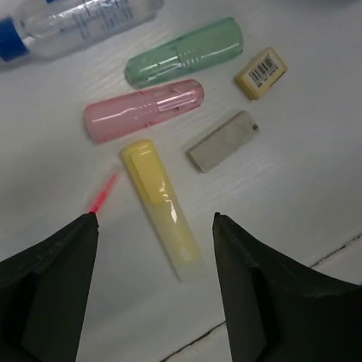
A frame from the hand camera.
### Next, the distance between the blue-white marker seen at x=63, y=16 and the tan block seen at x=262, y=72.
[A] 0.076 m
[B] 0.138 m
[B]

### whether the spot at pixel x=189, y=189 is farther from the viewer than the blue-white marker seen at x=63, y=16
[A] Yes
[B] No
[A]

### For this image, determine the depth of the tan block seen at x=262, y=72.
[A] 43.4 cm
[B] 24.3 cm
[B]

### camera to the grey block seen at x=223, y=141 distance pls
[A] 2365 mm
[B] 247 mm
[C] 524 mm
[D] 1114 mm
[B]

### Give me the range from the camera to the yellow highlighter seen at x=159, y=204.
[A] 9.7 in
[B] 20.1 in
[A]

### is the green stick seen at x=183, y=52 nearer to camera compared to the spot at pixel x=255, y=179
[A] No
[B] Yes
[B]

